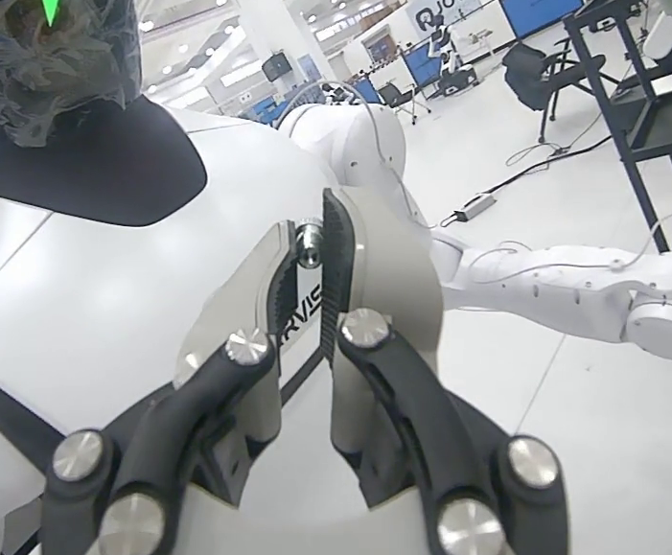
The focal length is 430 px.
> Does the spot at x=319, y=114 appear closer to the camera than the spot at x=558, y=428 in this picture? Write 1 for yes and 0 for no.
1
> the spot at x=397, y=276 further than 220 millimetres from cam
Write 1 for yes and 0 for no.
0
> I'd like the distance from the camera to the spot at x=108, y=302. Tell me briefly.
It's about 284 millimetres away.
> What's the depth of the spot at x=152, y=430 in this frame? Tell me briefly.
Maybe 72 millimetres.
